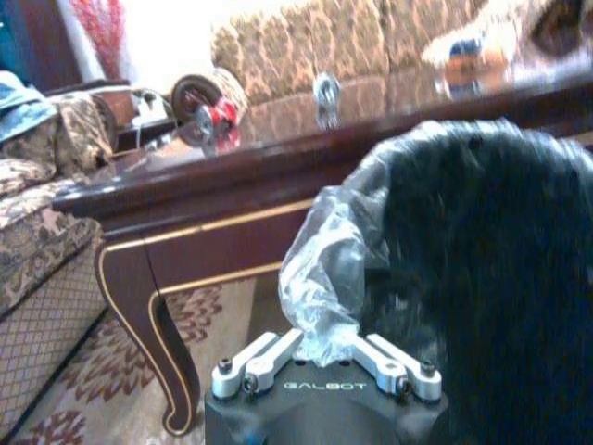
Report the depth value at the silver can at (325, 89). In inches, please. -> The range from the camera to the silver can at (325, 89) is 27.2 inches.
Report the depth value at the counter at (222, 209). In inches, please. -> The range from the camera to the counter at (222, 209) is 22.8 inches.
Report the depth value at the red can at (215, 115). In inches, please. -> The range from the camera to the red can at (215, 115) is 29.7 inches.
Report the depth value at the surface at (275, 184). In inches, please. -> The range from the camera to the surface at (275, 184) is 22.1 inches.
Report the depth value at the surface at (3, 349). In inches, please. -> The range from the camera to the surface at (3, 349) is 30.8 inches.
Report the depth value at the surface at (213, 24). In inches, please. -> The range from the camera to the surface at (213, 24) is 82.1 inches.
